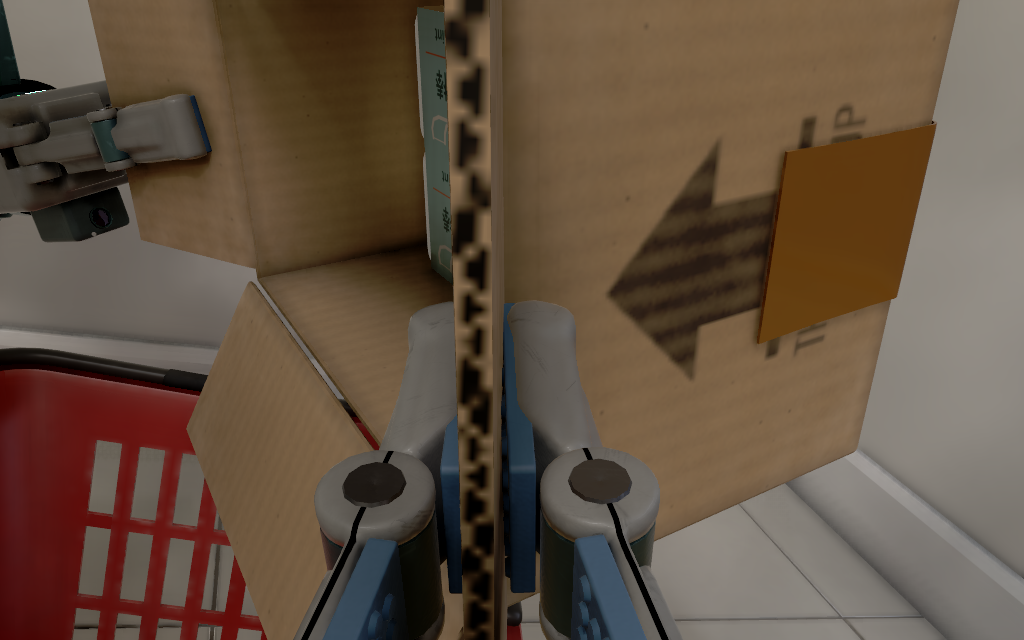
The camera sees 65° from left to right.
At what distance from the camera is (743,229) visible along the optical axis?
18.4 cm

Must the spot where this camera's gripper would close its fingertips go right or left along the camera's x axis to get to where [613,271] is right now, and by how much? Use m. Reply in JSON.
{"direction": "right", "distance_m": 0.024}

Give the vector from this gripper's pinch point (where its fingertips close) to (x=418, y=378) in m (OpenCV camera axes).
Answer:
(-0.011, -0.005, -0.014)

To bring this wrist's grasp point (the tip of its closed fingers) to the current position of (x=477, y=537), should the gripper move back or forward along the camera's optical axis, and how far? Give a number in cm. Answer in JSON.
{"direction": "back", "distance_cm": 5.0}

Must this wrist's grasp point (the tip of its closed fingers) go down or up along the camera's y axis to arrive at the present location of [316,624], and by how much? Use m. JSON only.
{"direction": "down", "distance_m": 0.017}

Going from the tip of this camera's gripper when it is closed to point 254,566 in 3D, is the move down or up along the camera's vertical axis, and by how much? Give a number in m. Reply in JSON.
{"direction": "down", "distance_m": 0.073}

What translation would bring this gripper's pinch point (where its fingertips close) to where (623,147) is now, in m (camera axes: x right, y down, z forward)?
(0.025, -0.048, 0.021)

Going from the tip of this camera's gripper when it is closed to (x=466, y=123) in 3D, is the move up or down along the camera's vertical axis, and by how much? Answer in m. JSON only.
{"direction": "up", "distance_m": 0.030}

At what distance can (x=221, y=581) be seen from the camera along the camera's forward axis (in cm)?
65.7

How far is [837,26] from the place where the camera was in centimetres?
17.3

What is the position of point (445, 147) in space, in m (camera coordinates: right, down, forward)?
(-0.027, -0.071, 0.331)

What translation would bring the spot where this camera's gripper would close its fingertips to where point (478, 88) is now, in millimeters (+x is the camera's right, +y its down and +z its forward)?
(1, -33, -71)

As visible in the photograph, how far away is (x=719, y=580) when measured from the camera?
82.6 centimetres

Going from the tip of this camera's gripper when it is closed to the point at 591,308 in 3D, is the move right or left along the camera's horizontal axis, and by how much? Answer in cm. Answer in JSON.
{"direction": "right", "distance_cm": 2.0}

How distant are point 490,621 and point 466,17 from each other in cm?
6.4

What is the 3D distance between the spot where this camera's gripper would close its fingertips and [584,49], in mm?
65

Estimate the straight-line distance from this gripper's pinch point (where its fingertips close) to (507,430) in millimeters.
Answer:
25

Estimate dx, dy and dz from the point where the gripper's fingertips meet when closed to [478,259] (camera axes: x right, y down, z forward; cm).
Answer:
(0.0, -2.0, -6.4)
